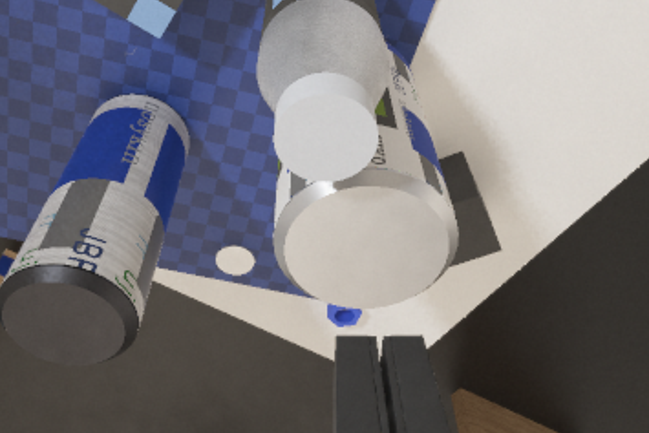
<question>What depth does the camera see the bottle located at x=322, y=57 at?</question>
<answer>approx. 19.4cm</answer>
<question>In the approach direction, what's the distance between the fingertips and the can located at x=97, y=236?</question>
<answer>approx. 10.8cm</answer>
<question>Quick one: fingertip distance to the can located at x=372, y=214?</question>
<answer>approx. 10.7cm</answer>
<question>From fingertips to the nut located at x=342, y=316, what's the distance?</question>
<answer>approx. 31.4cm</answer>
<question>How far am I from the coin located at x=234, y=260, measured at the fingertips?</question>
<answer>approx. 28.7cm</answer>
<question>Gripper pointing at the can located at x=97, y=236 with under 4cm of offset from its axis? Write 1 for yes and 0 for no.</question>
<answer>0</answer>
